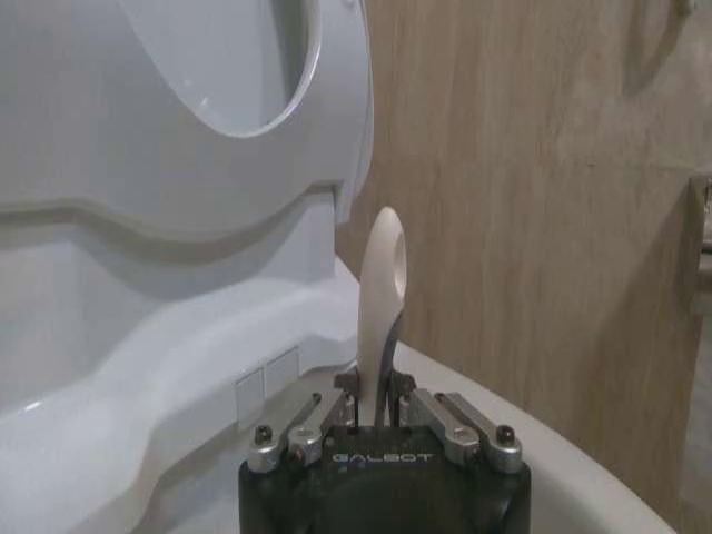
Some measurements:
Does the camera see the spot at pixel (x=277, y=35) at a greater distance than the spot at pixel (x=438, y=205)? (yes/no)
no
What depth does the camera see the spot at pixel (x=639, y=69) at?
20.8 inches
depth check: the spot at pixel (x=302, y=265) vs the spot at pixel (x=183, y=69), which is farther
the spot at pixel (x=302, y=265)
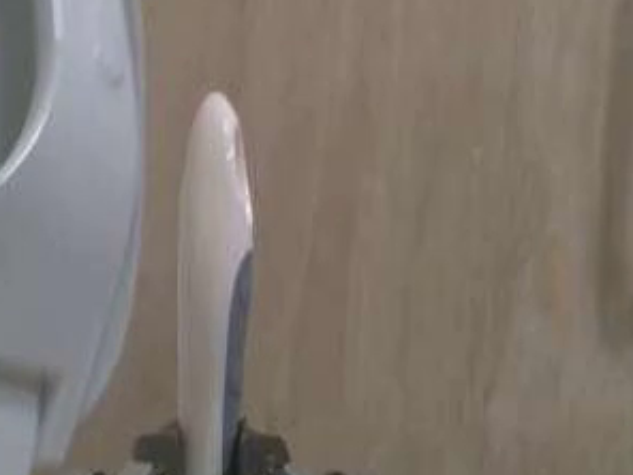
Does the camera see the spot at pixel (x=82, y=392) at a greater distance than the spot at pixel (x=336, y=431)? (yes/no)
no
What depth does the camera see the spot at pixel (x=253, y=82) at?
32.5 inches
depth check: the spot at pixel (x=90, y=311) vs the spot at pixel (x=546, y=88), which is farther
the spot at pixel (x=546, y=88)
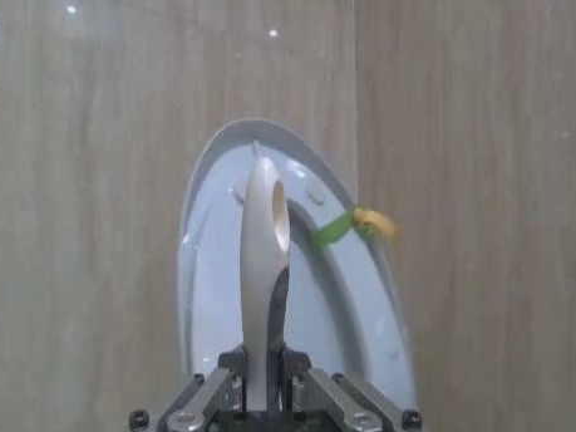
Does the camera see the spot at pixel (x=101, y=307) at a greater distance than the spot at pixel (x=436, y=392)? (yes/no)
no
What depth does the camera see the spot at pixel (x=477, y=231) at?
36.4 inches
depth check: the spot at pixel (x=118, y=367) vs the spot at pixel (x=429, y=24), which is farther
the spot at pixel (x=429, y=24)
